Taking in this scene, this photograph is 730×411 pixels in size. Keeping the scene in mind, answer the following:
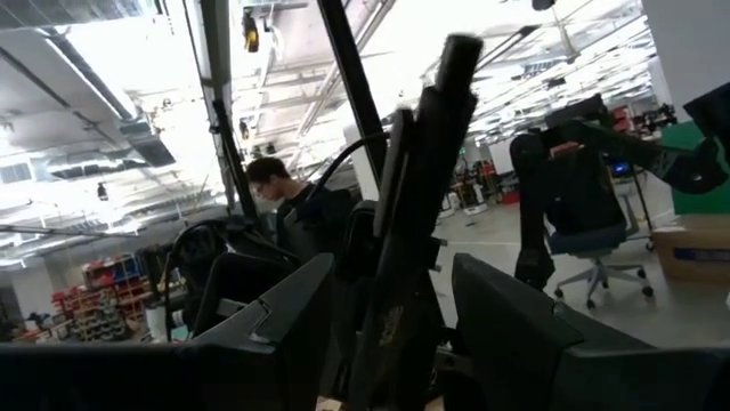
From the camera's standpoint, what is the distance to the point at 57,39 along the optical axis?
253.1 centimetres

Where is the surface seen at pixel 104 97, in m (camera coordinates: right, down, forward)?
(-2.362, -0.995, 3.281)

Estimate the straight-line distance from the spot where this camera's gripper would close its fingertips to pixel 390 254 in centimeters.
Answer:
1.4

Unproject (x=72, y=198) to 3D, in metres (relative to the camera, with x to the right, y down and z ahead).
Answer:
(-3.612, -0.129, 4.473)

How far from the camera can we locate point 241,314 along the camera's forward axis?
0.067 m

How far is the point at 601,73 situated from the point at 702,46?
2.352 metres

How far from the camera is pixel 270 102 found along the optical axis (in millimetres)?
4645

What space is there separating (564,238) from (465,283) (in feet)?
10.472

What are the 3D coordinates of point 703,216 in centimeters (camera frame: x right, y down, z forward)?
(267.3, 6.2, 290.9)

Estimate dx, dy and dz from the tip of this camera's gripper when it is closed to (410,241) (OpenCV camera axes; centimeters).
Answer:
(0.3, -0.9, 0.9)

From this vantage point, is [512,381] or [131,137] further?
[131,137]

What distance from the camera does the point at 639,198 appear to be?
3441mm

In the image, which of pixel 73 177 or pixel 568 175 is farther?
pixel 73 177

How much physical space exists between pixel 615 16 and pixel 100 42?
5.645 m

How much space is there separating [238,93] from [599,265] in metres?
4.062

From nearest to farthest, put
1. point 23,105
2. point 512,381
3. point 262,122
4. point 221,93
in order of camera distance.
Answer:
point 512,381, point 221,93, point 23,105, point 262,122

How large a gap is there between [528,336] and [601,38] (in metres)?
6.077

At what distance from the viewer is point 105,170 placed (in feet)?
14.646

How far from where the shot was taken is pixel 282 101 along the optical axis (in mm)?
4759

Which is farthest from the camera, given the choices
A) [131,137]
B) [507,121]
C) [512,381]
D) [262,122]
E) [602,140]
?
[507,121]

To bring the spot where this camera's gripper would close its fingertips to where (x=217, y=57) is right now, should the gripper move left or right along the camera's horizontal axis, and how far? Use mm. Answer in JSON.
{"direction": "left", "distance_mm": 908}

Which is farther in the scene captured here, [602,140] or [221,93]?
[221,93]

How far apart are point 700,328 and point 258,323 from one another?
297.1 centimetres

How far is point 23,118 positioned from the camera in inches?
138.26

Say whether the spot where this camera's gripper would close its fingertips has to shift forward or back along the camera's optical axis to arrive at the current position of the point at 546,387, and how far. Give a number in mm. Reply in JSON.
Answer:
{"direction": "back", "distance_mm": 47}

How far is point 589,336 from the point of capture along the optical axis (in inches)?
2.40

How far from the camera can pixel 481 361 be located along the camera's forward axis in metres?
0.087
